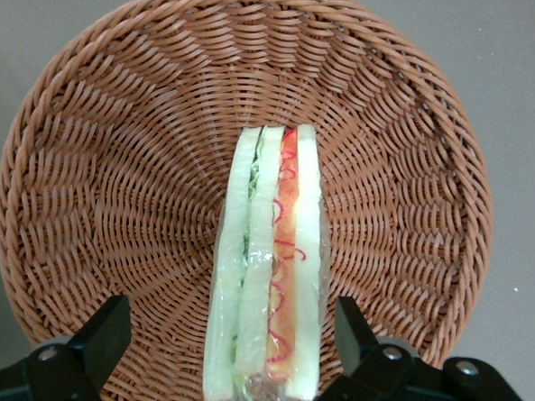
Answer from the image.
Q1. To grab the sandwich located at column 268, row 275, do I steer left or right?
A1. right

